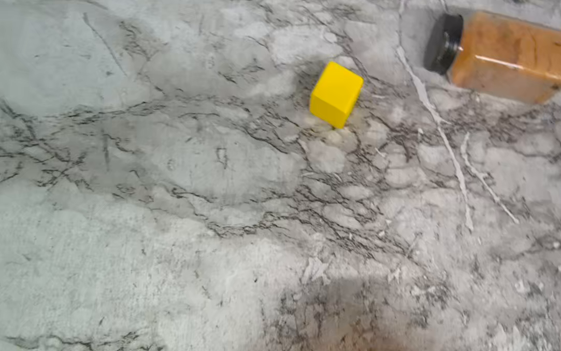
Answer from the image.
<question>How far away from the viewer does point column 505, row 240 sit?</question>
<answer>Its depth is about 0.25 m.</answer>
<question>I want to know how far point column 296, row 162 is from the camera.</question>
<answer>Its depth is about 0.27 m.</answer>
<question>What's the camera depth reading for point column 543, row 222?</question>
<answer>I'd estimate 0.25 m.</answer>
<question>Could you estimate how far point column 142, row 193 is from the camera?</question>
<answer>It's about 0.27 m away.</answer>
<question>In this picture, how far from the camera is point column 398, row 82?</question>
<answer>Roughly 0.28 m.</answer>
<question>Point column 187, row 212 — depth?</question>
<answer>Point column 187, row 212 sits about 0.26 m away.</answer>
<question>distance from camera to point column 356, row 68?</question>
<answer>0.29 m.</answer>
